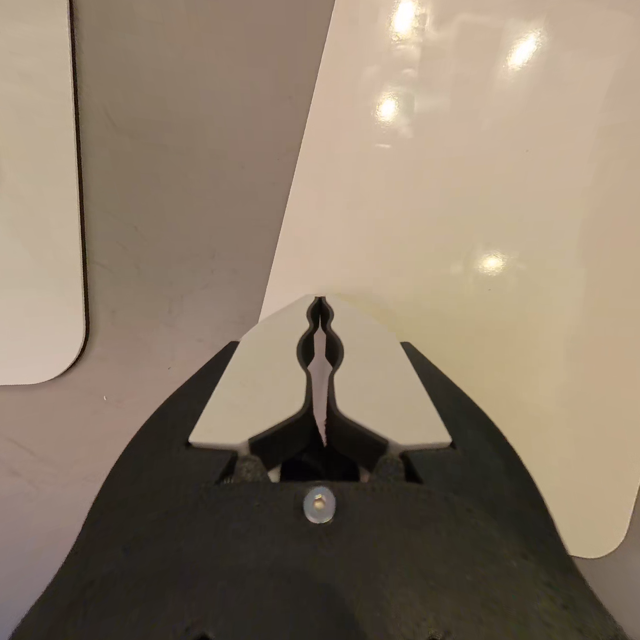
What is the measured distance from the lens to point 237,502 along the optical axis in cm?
4.9

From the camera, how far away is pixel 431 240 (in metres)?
0.147

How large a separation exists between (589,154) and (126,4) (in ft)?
0.853

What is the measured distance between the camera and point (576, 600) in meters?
0.041

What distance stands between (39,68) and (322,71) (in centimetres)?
14.7

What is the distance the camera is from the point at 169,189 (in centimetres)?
14.5

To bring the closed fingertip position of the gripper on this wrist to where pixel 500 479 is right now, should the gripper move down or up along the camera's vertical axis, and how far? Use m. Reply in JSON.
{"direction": "down", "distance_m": 0.044}

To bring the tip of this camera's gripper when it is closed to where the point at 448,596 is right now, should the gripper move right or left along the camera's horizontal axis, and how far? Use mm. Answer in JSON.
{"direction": "right", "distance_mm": 18}

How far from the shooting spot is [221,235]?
0.146m

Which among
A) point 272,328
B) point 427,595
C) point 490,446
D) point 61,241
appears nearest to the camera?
point 427,595

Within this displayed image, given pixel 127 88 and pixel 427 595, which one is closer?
pixel 427 595

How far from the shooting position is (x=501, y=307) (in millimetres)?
149

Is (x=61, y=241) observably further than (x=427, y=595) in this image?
Yes

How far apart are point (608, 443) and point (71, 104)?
1.129ft

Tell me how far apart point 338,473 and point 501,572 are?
0.117 meters

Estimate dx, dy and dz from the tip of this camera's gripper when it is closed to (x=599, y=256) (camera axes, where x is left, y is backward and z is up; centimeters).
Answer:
(-15.3, -0.5, 2.5)

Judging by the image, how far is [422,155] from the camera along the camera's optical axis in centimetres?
14.6

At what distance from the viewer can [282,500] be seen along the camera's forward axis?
0.163ft

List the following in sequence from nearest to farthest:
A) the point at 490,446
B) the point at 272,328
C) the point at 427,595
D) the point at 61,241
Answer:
the point at 427,595, the point at 490,446, the point at 272,328, the point at 61,241

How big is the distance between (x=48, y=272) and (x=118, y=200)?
0.053 m

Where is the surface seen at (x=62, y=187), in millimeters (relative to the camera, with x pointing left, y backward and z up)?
(135, -141, 70)

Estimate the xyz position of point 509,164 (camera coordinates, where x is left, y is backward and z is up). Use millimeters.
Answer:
(-103, -146, 84)

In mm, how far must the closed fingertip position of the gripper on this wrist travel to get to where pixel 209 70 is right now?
136

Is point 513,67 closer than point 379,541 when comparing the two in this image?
No

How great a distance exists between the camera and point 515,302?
0.149 meters

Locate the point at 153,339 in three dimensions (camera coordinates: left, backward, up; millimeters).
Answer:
(92, -147, -11)
